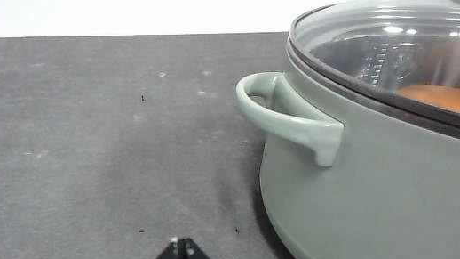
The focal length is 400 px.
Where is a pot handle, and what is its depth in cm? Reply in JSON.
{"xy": [319, 133], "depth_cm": 19.7}
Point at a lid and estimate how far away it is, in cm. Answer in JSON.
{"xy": [390, 45], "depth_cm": 31.4}
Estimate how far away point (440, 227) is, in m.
0.17
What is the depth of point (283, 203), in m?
0.26
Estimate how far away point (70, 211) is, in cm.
32.2
